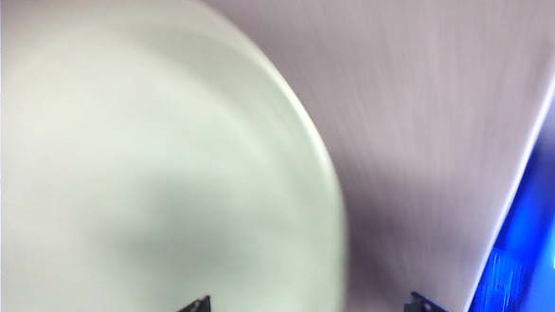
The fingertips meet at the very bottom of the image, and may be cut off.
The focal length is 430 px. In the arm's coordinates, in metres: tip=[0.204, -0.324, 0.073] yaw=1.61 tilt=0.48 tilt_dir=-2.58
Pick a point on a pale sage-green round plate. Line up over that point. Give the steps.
Pale sage-green round plate: at (169, 180)
Where the gripper would land: (347, 287)
Offset right in the picture ≈ -0.085 m
Offset up in the picture ≈ 0.051 m
Picture right, in the arm's axes = (cos(yaw), sin(yaw)) = (cos(1.61), sin(1.61)) = (-0.039, 0.999)
Picture up, in the arm's axes = (-sin(yaw), cos(yaw)) = (-0.999, -0.039)
Move = offset right × picture right + offset up × picture up = -0.085 × (-0.039, 0.999) + 0.051 × (-0.999, -0.039) = (-0.048, -0.087) m
New position = tip + move = (0.204, -0.324) + (-0.048, -0.087) = (0.156, -0.411) m
Length of the move = √((-0.048)² + (-0.087)²) = 0.099 m
Lined up before moving (within 0.02 m)? 0.099 ≥ 0.02, so no
